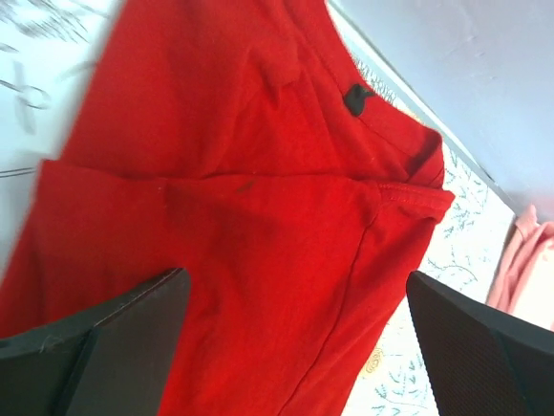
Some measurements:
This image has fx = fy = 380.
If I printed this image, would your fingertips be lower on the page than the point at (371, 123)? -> yes
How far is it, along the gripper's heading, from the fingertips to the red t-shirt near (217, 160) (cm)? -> 5 cm
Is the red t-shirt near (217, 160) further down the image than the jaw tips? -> no
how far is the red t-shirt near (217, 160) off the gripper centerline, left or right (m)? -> left 0.03 m
